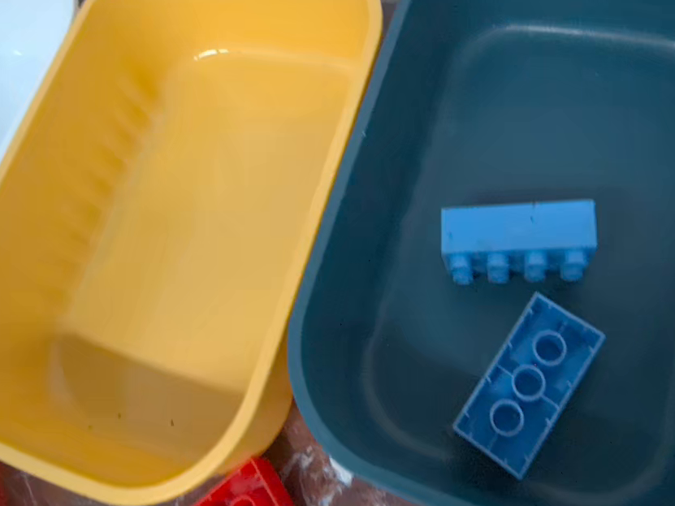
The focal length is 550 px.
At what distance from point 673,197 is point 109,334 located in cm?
28.9

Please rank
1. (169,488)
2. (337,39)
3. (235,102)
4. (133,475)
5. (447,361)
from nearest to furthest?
(169,488) < (133,475) < (447,361) < (337,39) < (235,102)

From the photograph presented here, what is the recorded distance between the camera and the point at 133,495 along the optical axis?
0.198 m

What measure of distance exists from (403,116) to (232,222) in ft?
0.358

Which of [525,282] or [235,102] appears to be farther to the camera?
[235,102]

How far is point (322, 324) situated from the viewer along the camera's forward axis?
0.217 m

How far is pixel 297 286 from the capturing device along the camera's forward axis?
20.9 centimetres

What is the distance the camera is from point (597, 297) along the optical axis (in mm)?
238

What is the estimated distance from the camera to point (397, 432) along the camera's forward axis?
237 mm

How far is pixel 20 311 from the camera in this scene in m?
0.288

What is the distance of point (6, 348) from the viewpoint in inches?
11.02

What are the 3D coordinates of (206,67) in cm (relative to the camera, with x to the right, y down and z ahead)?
(-7.7, -10.4, 34.6)

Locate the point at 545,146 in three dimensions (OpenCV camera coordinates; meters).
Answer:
(0.104, -0.049, 0.270)

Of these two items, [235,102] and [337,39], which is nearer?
[337,39]

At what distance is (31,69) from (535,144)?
0.330 m

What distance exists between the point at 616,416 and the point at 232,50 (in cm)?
28.0

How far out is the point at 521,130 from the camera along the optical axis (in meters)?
0.277

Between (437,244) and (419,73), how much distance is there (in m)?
0.077

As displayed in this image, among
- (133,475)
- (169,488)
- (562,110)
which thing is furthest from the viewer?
(562,110)

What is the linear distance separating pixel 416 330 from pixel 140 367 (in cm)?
14.4

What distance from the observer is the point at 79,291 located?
312 mm

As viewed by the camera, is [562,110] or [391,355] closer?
[391,355]

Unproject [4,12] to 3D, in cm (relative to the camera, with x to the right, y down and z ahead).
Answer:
(-20.8, -14.1, 37.4)
